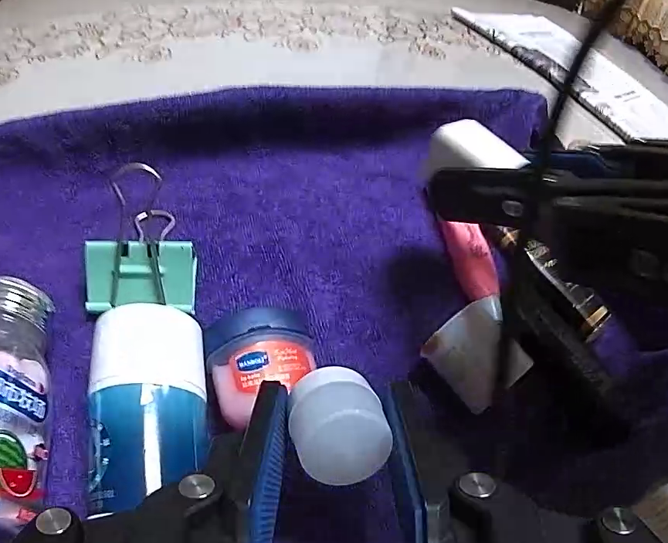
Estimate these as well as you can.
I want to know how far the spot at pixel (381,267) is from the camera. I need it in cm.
Around 19.8 centimetres.
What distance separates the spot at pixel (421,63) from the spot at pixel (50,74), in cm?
~27.5 centimetres
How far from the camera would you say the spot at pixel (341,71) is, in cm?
31.1 centimetres from the camera.
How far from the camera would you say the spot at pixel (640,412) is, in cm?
Its depth is about 15.6 centimetres.
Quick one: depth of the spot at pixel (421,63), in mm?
It's 343 millimetres away.
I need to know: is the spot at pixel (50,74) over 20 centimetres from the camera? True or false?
true
